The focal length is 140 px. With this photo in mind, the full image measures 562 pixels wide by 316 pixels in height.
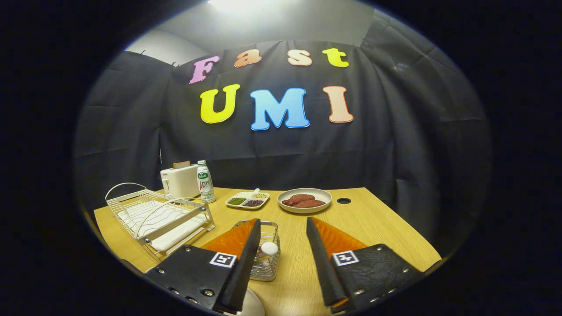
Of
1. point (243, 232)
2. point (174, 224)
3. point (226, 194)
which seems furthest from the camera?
point (226, 194)

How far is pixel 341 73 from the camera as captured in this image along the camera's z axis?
0.761 m

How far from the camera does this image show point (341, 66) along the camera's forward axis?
74.6cm

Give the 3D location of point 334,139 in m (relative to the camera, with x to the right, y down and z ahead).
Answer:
(0.296, -0.167, 0.808)

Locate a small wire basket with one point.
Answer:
[268,259]

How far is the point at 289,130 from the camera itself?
0.811 meters

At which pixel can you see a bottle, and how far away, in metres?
(204, 181), 0.508 metres

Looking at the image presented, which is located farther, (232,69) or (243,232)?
(232,69)

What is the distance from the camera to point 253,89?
0.781 m

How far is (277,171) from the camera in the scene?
0.834 meters

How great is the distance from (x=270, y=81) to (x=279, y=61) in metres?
0.232

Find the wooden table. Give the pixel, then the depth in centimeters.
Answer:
[382, 228], 26.9 centimeters

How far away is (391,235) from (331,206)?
0.265 m

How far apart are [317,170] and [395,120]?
0.643 meters

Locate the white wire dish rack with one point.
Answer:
(158, 215)

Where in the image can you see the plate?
(252, 306)

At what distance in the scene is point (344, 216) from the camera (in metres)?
0.386

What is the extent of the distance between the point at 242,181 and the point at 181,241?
0.616m

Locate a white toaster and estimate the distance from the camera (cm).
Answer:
[180,180], 47.6 cm

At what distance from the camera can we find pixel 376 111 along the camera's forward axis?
2.393 feet

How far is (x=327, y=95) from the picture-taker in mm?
783

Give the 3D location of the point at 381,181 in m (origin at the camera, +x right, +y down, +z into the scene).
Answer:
(0.617, 0.129, 0.765)

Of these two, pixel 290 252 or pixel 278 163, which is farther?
pixel 278 163
